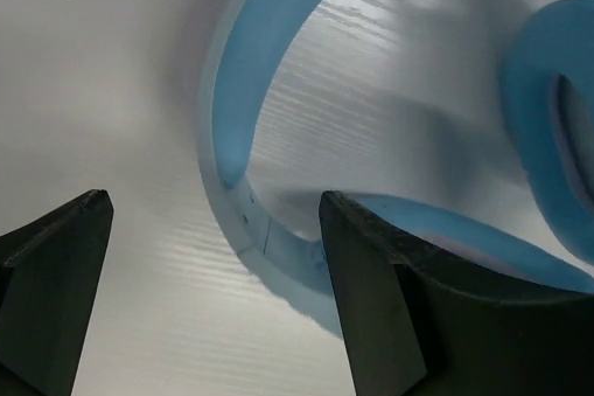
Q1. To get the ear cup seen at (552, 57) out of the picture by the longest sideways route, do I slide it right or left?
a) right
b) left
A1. b)

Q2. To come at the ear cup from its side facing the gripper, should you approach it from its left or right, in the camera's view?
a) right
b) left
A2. b)

